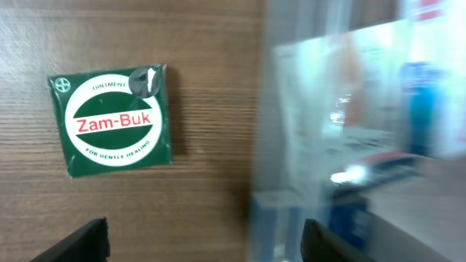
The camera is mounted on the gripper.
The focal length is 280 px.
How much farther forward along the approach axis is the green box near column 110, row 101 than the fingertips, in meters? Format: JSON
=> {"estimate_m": 0.08}
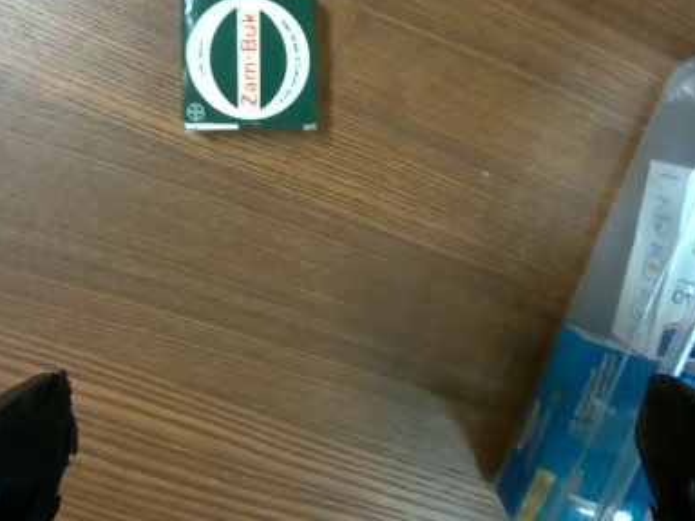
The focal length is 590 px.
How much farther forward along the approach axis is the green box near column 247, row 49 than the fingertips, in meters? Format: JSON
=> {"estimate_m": 0.21}
